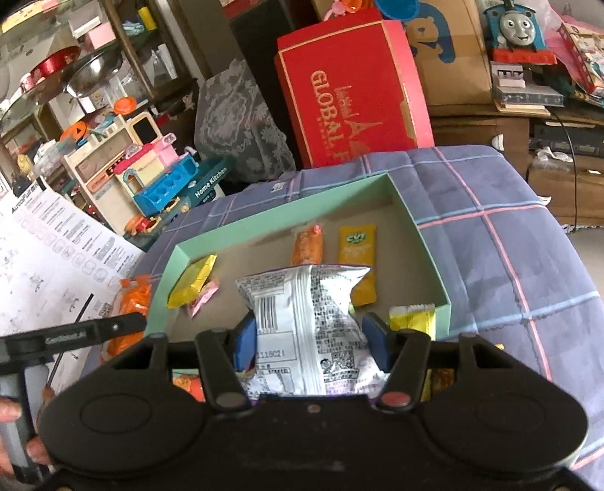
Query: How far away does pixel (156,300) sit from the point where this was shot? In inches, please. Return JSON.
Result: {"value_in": 14.9}
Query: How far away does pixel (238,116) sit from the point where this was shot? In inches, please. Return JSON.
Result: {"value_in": 40.1}
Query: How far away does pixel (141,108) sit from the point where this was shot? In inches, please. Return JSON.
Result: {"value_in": 37.9}
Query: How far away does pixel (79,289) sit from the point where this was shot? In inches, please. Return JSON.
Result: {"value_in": 20.4}
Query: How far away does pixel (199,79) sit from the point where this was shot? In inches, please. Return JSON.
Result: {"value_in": 47.4}
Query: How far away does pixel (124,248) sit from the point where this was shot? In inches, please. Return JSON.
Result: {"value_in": 26.9}
